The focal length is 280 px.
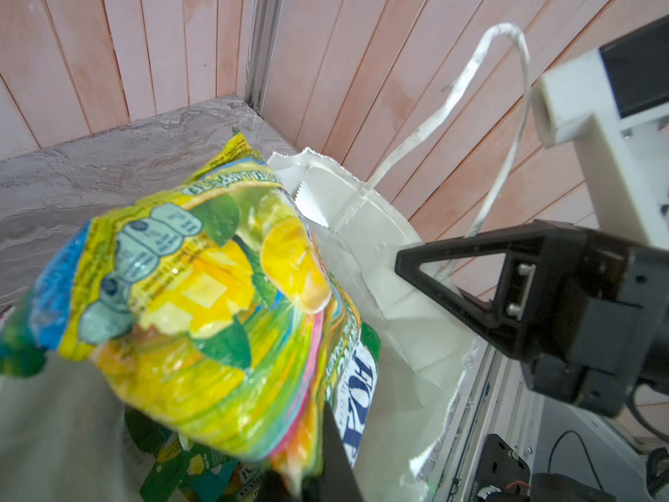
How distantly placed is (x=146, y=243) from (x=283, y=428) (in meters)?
0.05

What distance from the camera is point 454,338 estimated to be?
0.18 metres

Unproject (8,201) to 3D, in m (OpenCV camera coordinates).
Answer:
(-0.423, -0.061, 0.324)

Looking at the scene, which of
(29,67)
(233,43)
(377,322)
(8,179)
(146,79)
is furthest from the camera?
(233,43)

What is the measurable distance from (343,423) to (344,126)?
556mm

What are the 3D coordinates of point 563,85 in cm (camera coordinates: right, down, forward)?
(10.0, -6.8, 13.6)

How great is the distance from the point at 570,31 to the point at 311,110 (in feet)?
1.31

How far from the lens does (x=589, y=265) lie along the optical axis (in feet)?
0.45

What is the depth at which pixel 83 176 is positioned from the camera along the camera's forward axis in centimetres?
38.1

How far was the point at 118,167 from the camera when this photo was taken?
0.41 metres

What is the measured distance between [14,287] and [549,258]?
49.1 centimetres

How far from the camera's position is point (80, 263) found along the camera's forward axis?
0.182 ft

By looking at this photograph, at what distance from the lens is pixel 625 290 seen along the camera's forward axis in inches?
4.63

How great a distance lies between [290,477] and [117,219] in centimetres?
6.8

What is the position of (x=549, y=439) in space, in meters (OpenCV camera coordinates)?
(0.352, 0.292, 0.495)

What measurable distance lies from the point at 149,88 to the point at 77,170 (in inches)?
6.79

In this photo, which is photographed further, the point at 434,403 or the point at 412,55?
the point at 412,55

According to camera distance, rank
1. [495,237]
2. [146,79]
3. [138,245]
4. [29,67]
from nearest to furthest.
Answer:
1. [138,245]
2. [495,237]
3. [29,67]
4. [146,79]

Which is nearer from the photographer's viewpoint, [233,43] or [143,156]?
[143,156]

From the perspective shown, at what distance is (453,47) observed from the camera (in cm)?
42.5

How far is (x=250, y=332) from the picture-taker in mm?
64

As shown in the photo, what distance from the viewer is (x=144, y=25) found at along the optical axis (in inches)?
15.32

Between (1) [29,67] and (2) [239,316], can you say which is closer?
(2) [239,316]
